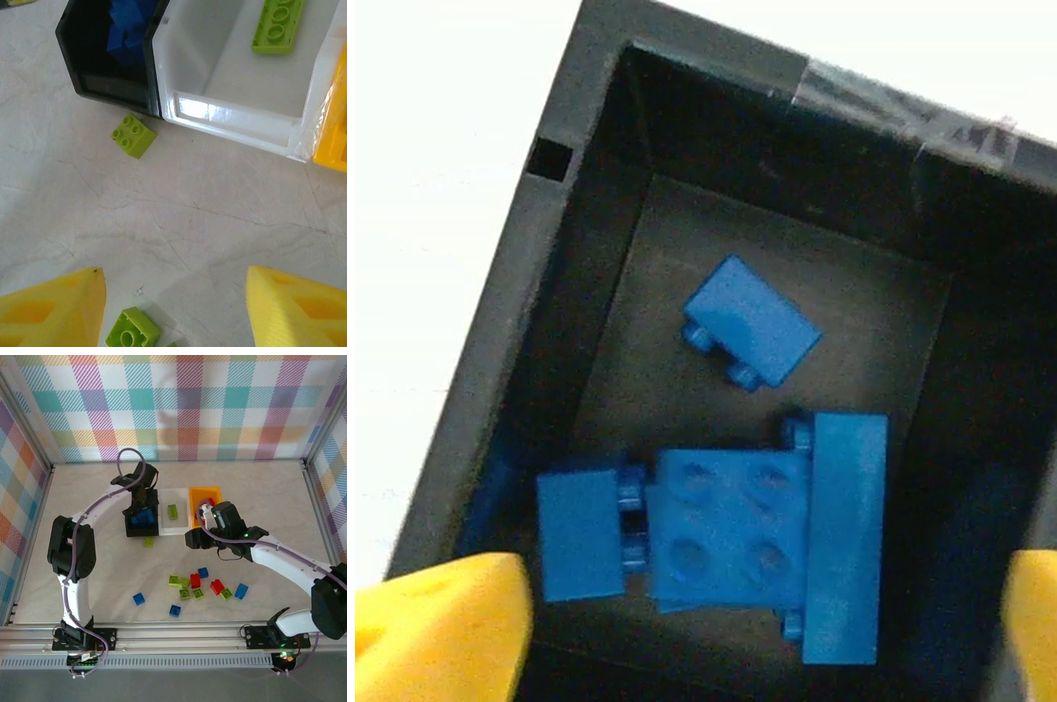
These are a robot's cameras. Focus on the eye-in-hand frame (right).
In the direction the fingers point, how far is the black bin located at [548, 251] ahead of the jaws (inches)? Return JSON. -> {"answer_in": 1.6}
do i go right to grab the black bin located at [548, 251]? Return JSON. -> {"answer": false}
